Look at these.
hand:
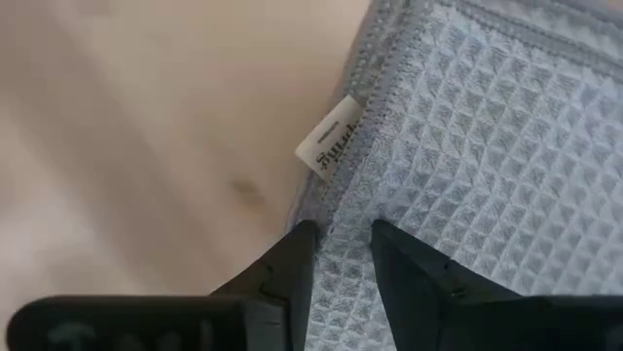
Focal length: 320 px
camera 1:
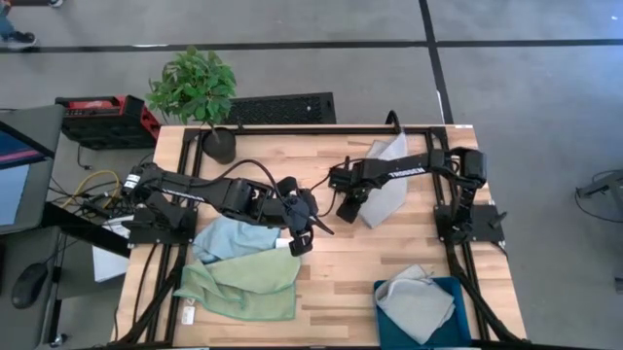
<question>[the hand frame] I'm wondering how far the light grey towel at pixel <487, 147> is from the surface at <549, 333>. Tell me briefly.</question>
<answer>approx 2.9 inches</answer>
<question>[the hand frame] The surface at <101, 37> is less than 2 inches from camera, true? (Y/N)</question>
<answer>N.</answer>
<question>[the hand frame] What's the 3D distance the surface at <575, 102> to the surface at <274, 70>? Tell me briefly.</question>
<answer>~3.7 inches</answer>
